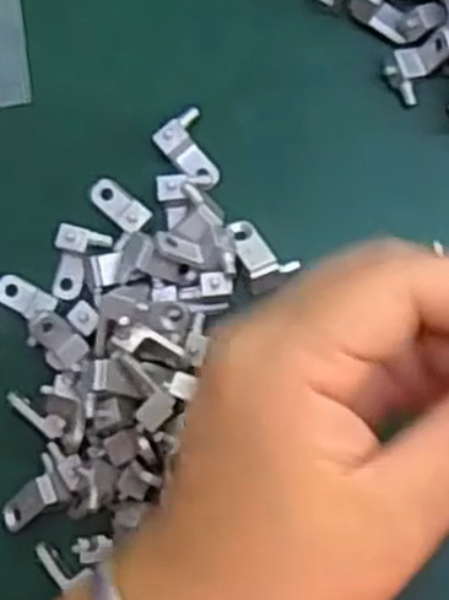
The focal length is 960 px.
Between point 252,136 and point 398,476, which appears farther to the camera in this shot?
point 252,136

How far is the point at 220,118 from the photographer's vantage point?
1.041ft

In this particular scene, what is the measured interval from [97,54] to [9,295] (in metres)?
0.085

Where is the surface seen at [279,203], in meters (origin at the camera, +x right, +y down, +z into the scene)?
(0.018, -0.031, 0.311)

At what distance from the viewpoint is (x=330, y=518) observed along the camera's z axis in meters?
0.205

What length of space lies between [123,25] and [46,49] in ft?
0.090

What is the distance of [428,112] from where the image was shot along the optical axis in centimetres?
30.8

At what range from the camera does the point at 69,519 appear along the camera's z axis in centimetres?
30.4

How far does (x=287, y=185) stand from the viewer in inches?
12.26

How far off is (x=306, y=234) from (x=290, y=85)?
51 mm

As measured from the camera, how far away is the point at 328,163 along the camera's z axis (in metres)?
0.312

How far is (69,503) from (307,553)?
0.118m

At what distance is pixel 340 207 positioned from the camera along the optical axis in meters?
0.309

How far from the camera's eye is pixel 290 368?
0.204 meters

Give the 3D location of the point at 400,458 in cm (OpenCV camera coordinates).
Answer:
(3.9, 3.5, 21.2)

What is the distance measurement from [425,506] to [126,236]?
0.455ft

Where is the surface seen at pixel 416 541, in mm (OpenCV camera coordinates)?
(43, 54, 212)

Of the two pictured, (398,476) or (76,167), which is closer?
(398,476)

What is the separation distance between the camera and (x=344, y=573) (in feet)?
0.686

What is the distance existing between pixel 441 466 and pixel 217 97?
0.157m

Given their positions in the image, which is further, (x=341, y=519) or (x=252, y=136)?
(x=252, y=136)
